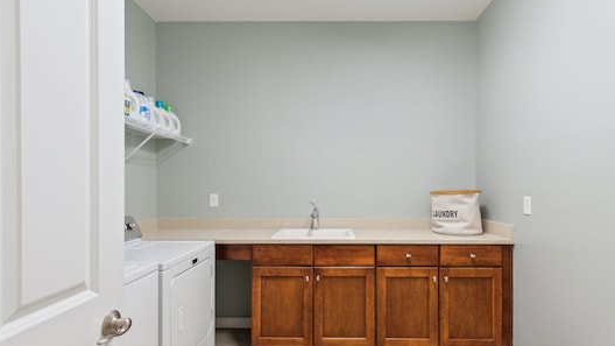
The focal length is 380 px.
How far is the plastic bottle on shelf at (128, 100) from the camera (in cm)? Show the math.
Edge pixels: (128, 79), (128, 117)
Real size ~ 22.2 cm
Apparent size = 117 - 79 = 38 px
Depth = focal length * real size / apparent size = 380 * 22.2 / 38 = 222.0 cm
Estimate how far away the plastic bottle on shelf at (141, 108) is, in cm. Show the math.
Edge pixels: (141, 91), (141, 120)
Real size ~ 19.0 cm
Apparent size = 120 - 91 = 29 px
Depth = focal length * real size / apparent size = 380 * 19.0 / 29 = 249.0 cm
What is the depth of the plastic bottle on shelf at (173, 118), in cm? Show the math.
Edge pixels: (168, 104), (180, 134)
Real size ~ 25.3 cm
Apparent size = sqrt((180 - 168)**2 + (134 - 104)**2) = 32 px
Depth = focal length * real size / apparent size = 380 * 25.3 / 32 = 300.4 cm
